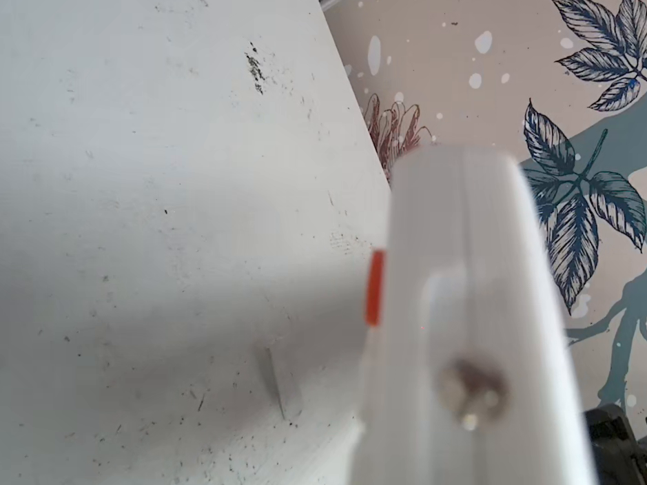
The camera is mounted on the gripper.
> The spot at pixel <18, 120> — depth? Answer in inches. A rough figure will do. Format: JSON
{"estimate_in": 12}
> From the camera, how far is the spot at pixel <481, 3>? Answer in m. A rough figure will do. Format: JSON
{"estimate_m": 0.73}
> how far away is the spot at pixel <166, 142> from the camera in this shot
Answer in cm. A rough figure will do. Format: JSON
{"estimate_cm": 40}
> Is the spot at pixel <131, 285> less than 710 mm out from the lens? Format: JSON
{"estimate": true}
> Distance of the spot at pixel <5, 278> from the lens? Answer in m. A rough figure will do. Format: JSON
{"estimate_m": 0.28}
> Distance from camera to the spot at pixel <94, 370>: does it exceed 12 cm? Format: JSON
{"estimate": true}
